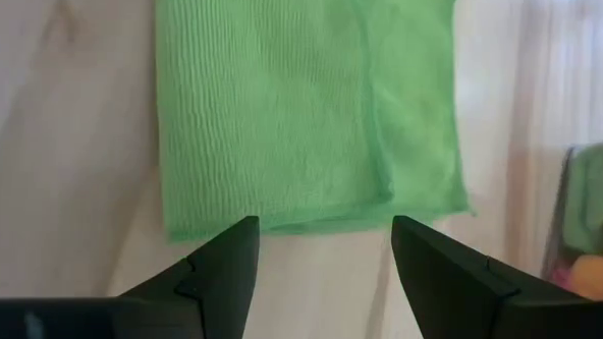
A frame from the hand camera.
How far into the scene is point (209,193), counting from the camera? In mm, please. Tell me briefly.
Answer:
Point (209,193) has a depth from the camera of 140 mm.
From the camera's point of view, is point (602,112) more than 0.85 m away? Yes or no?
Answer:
no
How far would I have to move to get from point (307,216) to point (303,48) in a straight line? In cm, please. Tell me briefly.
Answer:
A string stretched from point (307,216) to point (303,48) would measure 8.6 cm.
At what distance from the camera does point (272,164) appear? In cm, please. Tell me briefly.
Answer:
The z-distance from the camera to point (272,164) is 15.7 cm.
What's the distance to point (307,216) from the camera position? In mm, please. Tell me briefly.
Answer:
Measured from the camera, point (307,216) is 164 mm away.
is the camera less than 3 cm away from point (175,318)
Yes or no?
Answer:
no
